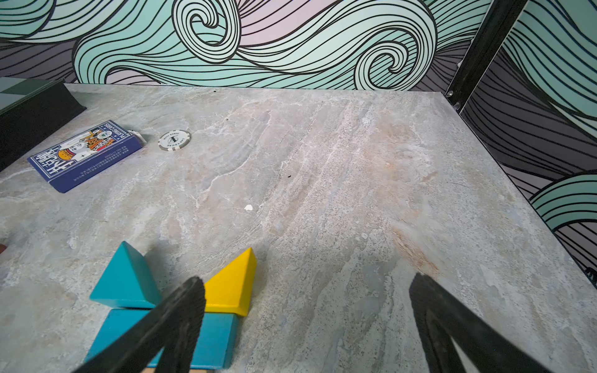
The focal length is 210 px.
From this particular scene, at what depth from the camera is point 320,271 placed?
0.179m

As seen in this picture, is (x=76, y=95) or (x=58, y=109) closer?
(x=58, y=109)

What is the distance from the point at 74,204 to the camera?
8.67 inches

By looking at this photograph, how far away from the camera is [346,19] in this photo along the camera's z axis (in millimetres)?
353

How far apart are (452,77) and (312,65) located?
0.281m

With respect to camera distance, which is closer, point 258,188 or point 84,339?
point 84,339

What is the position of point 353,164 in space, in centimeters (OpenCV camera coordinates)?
(6.3, -2.3, 26.5)

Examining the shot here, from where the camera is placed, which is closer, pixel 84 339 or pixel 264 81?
pixel 84 339

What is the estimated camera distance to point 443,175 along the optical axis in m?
0.258

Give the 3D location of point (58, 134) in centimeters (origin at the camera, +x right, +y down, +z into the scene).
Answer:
(-34.4, -6.5, 29.4)

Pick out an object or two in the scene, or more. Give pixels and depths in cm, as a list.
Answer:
- teal wedge (126, 278): 15.0 cm
- card box (85, 154): 24.4 cm
- chip (174, 139): 29.1 cm
- yellow wedge (234, 283): 15.3 cm
- teal cuboid (213, 338): 13.8 cm

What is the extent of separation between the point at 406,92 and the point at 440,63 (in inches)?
3.58

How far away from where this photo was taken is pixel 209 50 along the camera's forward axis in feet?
1.265

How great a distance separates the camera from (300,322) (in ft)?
0.509

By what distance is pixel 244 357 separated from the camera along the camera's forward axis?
0.466 ft

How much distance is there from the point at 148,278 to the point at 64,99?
0.334 meters

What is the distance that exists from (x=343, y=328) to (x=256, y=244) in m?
0.095

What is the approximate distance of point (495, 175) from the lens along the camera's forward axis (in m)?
0.261
